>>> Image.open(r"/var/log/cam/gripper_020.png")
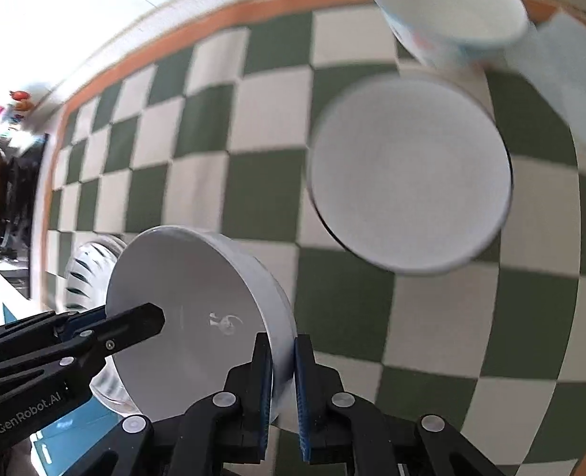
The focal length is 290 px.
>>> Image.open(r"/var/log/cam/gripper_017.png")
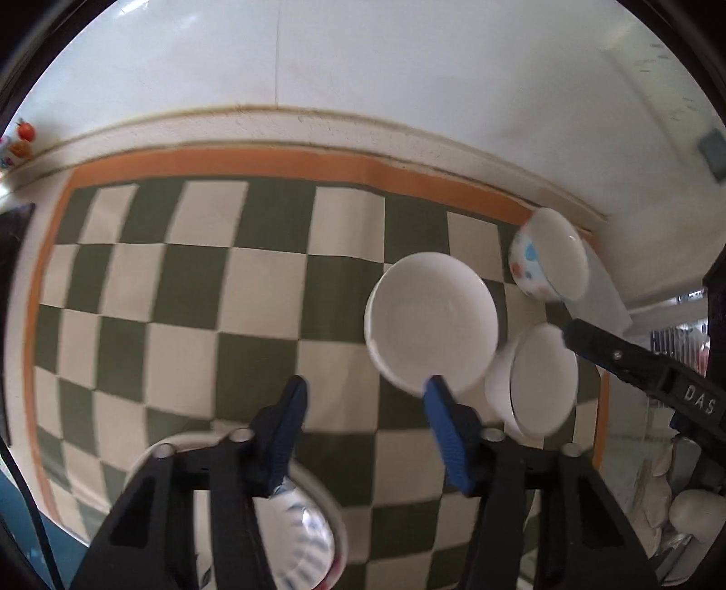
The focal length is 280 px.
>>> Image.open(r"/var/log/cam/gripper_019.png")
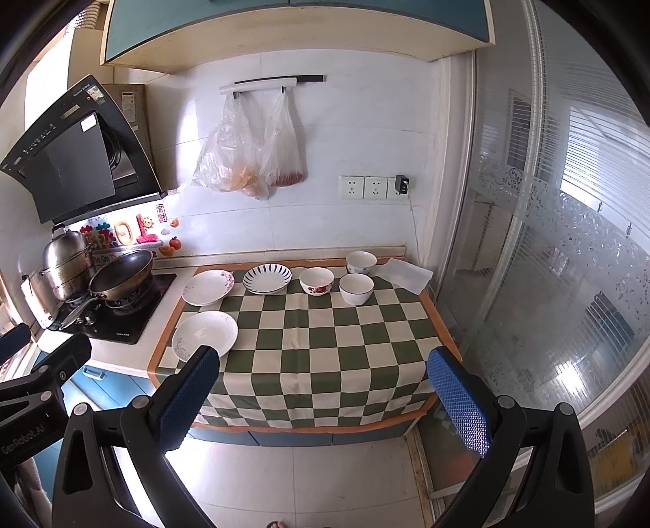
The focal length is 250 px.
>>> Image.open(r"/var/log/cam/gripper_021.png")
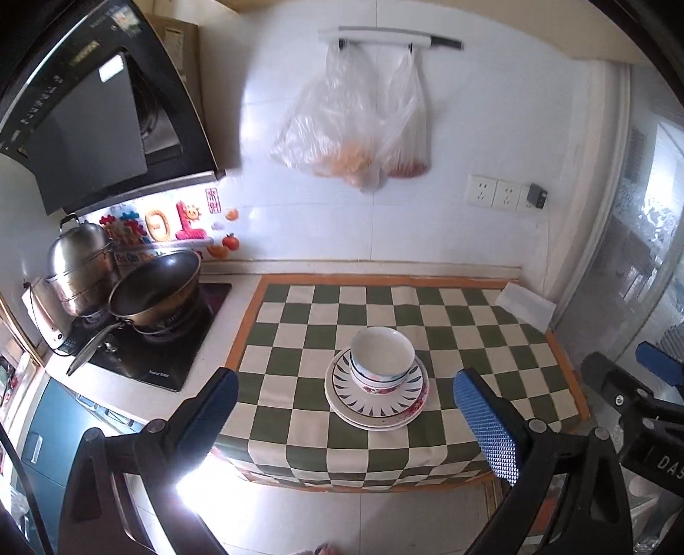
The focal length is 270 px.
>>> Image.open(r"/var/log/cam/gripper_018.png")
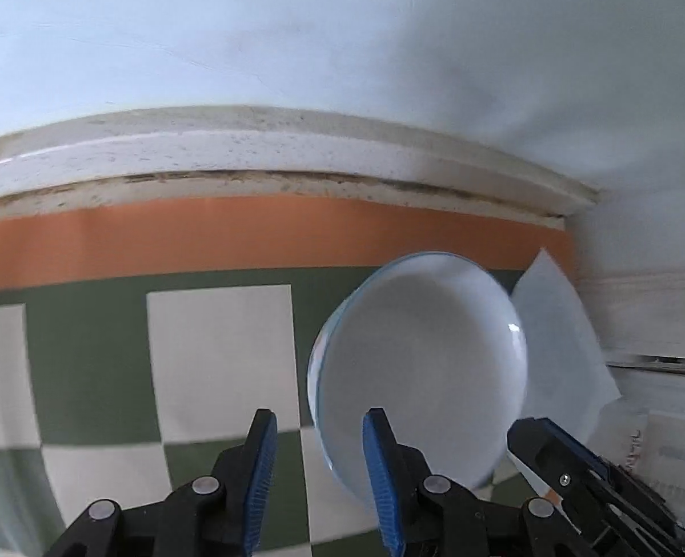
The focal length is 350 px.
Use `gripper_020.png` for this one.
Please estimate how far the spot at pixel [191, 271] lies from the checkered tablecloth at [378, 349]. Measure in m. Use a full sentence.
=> In the real scene, the spot at pixel [191, 271] and the checkered tablecloth at [378, 349] are separated by 0.140 m, point to point.
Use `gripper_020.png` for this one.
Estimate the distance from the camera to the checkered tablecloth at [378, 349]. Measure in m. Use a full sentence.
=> The checkered tablecloth at [378, 349] appears at a camera distance of 0.196 m.
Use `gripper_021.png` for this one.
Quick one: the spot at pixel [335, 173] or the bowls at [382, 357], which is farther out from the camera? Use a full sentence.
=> Comparing how far the bowls at [382, 357] and the spot at pixel [335, 173] are from the camera, the farther is the spot at pixel [335, 173].
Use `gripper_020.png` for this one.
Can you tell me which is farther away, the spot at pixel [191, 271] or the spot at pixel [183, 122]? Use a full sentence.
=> Between the spot at pixel [183, 122] and the spot at pixel [191, 271], the one that lies farther from the camera is the spot at pixel [183, 122].
